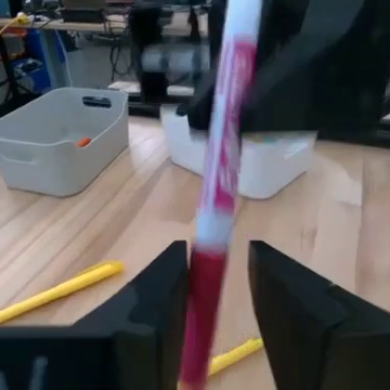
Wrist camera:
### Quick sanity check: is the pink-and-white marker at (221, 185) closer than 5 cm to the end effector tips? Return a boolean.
true

